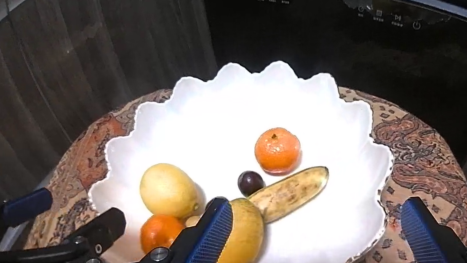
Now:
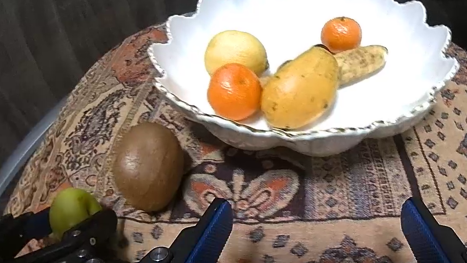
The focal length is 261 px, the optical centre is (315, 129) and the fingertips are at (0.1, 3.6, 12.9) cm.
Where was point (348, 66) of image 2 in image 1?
[275, 206]
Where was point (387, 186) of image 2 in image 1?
out of view
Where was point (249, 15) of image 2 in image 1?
[187, 122]
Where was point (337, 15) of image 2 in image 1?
[272, 124]
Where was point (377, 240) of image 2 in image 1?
out of view
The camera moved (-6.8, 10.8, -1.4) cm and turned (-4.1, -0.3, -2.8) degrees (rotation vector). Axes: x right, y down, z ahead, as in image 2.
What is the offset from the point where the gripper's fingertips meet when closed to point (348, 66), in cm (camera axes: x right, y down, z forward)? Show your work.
Match in image 1: (275, 206)
Lens distortion: small
Without the rotation = (275, 206) rotated by (4.1, 0.3, 2.8) degrees = (274, 184)
Parallax in y = 184 − 66 = 118 px
Pixels from centre = 184 − 129 = 55 px
Depth = (focal length × move down − pixels from centre × move ahead) / parallax = (261 × 10.8 − 55 × (-1.4)) / 118 = (2818.8 − (-77)) / 118 = 2895.8 / 118 = 24.5 cm
Right of the camera ≈ 3.2 cm
Down from the camera ≈ -6.1 cm
Offset = (right, down, depth) − fingertips = (3.2, -6.1, 24.5) − (0.1, 3.6, 12.9) = (3.1, -9.7, 11.6) cm
Between the fingers? no
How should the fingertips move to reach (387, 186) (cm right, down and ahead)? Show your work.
Match in image 1: out of view, so can't triangulate
Depth ≈ 18.9 cm
Right of the camera ≈ 5.4 cm
Down from the camera ≈ 4.3 cm
Offset = (right, down, depth) − fingertips = (5.4, 4.3, 18.9) − (0.1, 3.6, 12.9) = (5.3, 0.7, 6.0) cm
Between the fingers? no
